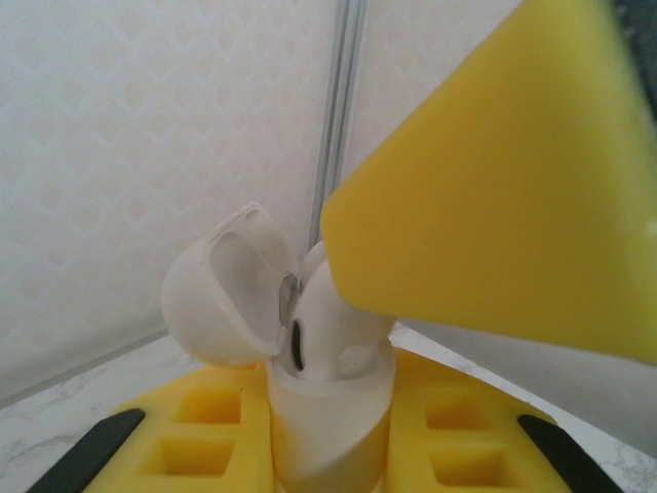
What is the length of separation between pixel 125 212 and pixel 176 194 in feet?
0.236

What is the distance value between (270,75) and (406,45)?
0.228 m

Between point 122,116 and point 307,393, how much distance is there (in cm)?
49.2

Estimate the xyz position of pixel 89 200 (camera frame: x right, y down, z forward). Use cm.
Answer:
(-27.6, -5.2, 46.3)

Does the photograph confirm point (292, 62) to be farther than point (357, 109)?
No

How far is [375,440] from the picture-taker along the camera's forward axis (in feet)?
0.199

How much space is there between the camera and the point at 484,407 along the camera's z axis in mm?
62

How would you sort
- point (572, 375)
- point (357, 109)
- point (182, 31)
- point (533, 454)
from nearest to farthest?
point (533, 454), point (182, 31), point (572, 375), point (357, 109)

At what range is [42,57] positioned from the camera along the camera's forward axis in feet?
1.237

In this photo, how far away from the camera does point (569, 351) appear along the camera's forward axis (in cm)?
60.2

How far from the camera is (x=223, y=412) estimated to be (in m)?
0.069

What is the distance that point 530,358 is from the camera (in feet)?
2.098

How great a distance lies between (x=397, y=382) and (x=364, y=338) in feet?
0.048

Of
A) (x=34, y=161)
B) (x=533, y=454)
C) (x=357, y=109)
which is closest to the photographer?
(x=533, y=454)

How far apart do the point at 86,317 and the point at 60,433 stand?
0.144 meters

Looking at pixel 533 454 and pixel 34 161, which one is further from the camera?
pixel 34 161

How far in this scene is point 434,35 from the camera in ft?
2.006

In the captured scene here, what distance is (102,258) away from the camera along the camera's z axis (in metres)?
0.501

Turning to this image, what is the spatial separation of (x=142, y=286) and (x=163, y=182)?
0.502 feet

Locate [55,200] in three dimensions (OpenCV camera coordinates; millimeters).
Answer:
(-297, -49, 435)

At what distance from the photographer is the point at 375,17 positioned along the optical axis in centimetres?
66.5

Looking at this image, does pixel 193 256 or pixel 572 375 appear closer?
pixel 193 256

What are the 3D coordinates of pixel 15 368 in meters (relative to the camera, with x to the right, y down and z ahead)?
(-0.370, 0.146, 0.471)
